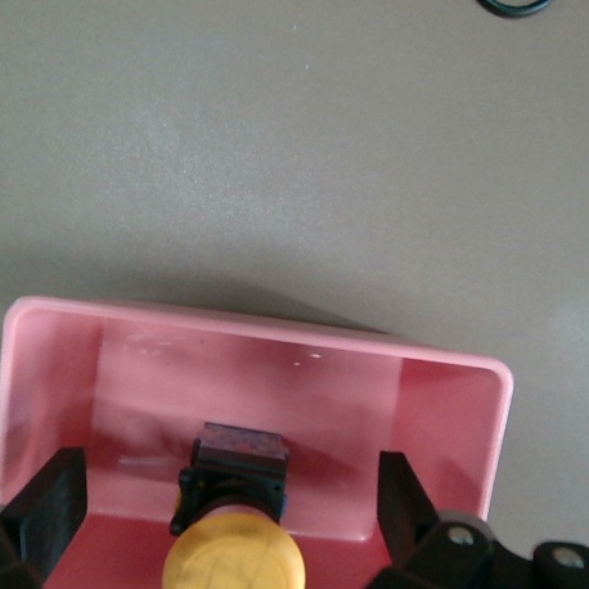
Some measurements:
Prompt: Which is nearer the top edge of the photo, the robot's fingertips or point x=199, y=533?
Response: The robot's fingertips

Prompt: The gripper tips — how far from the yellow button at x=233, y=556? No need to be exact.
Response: Around 37 millimeters

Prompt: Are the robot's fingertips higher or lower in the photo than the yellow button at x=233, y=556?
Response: Higher

